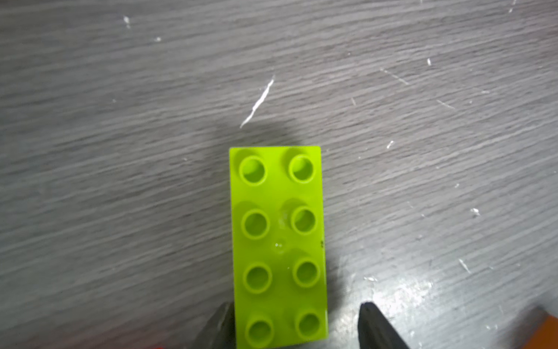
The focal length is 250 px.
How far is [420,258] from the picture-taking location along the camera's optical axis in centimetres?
10.8

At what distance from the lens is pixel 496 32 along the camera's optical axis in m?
0.118

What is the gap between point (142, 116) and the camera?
0.096 meters

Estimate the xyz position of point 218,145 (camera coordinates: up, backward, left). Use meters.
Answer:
(0.010, -0.099, 0.024)

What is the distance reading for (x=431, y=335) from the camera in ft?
0.351

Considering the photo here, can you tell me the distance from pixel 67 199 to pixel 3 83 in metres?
0.042

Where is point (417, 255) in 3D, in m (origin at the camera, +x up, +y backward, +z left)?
(-0.034, -0.108, -0.063)

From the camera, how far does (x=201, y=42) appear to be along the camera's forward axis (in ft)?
0.326

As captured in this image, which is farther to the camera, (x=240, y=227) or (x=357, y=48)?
(x=357, y=48)

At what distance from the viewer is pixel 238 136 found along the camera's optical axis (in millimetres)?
100

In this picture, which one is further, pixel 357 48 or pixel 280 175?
pixel 357 48

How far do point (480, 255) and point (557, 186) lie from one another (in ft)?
0.190

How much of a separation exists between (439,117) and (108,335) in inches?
6.22

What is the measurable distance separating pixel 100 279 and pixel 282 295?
6.6 cm

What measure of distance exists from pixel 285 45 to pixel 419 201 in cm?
8.7

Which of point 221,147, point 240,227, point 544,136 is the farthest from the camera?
point 544,136

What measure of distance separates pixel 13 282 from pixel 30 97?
0.059 meters

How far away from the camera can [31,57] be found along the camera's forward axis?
92 mm

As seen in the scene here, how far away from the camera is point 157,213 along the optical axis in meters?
0.095

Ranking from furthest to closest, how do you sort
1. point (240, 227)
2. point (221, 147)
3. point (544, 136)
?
point (544, 136)
point (221, 147)
point (240, 227)

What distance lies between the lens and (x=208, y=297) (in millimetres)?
96

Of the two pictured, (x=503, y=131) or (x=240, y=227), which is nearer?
(x=240, y=227)

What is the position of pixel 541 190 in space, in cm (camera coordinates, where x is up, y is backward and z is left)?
(-0.8, -11.8, -13.5)
